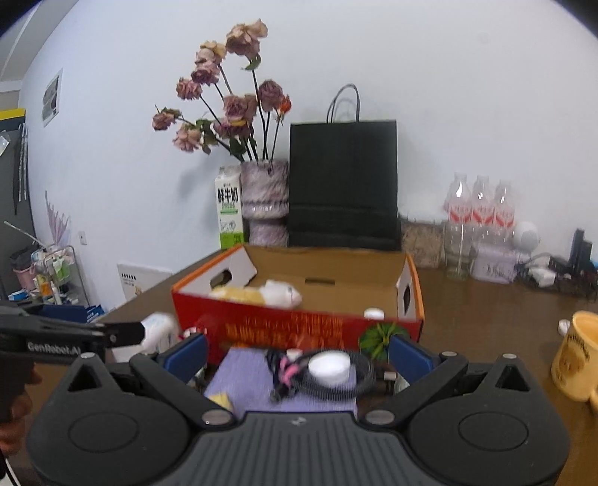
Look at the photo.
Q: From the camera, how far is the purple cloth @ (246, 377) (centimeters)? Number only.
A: 25.9
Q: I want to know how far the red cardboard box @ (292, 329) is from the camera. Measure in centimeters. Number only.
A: 32.1
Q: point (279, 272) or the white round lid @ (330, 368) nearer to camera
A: white round lid @ (330, 368)
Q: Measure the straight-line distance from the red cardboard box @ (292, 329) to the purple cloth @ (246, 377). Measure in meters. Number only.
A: 0.085
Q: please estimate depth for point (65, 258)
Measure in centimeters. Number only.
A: 125.5
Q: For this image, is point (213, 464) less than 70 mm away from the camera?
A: yep
